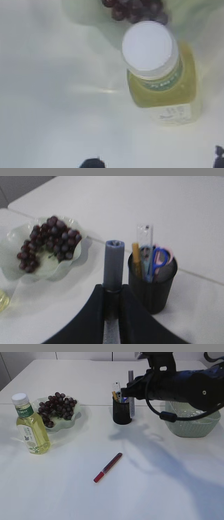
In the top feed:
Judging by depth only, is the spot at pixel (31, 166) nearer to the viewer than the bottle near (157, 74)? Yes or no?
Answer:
No.
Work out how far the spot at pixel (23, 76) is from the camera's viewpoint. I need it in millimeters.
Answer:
537 millimeters.
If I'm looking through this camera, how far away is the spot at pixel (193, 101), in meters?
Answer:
0.360 meters.
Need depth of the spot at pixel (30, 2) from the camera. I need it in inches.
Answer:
22.1 inches.
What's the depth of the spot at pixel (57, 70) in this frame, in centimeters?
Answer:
52.7 centimeters.
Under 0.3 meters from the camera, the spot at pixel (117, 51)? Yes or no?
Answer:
No.
